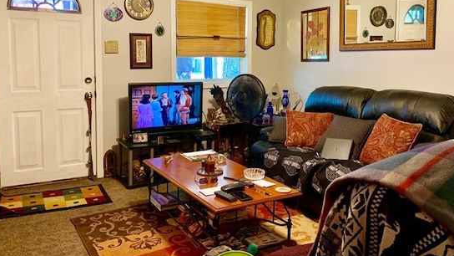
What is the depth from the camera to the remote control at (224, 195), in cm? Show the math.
Opposite edges: (214, 191), (236, 200)
Real size parallel to the image plane ≈ 15.1 cm
Size in the image = √((236 - 214)² + (200 - 191)²) = 24 px
Focal length ≈ 390 px
Distance = focal length · real size / size in the image = 390 · 15.1 / 24 = 245.4 cm
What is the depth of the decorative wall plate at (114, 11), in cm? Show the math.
Opposite edges: (107, 7), (120, 20)
Real size parallel to the image plane ≈ 20.6 cm
Size in the image = √((120 - 107)² + (20 - 7)²) = 18 px
Distance = focal length · real size / size in the image = 390 · 20.6 / 18 = 446.3 cm
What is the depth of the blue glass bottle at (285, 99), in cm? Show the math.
Opposite edges: (284, 89), (286, 109)
Real size parallel to the image plane ≈ 27.2 cm
Size in the image = √((286 - 284)² + (109 - 89)²) = 20 px
Distance = focal length · real size / size in the image = 390 · 27.2 / 20 = 530.4 cm
